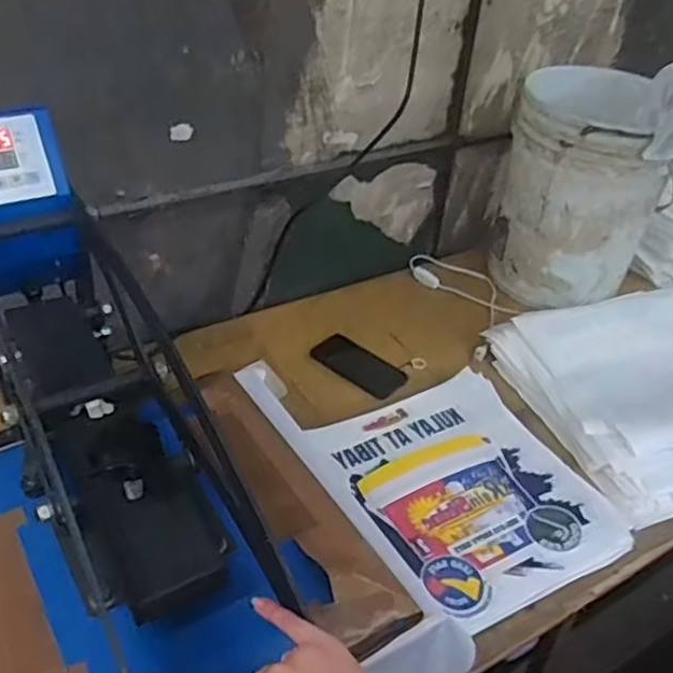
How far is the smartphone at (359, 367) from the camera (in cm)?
120.6
